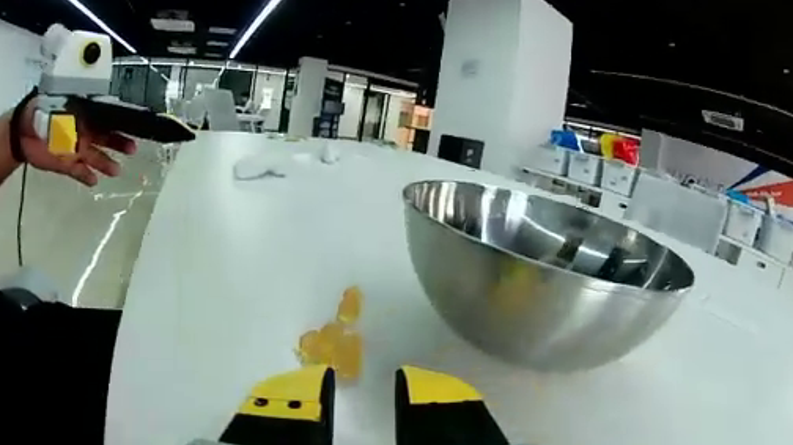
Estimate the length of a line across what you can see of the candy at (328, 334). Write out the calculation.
True size ≈ 3.6 cm
Edges: (302, 334), (361, 334)
Size in pixels = 361 − 302 = 59 px
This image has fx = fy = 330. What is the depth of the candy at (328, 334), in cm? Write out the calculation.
Distance = focal length × true size / size in pixels = 330 × 3.6 / 59 = 20.1 cm
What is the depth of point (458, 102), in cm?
323.1
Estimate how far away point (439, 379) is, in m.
0.094
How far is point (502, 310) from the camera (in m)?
0.126
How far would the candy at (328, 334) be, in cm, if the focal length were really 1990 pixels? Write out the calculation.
Distance = focal length × true size / size in pixels = 1990 × 3.6 / 59 = 121.4 cm
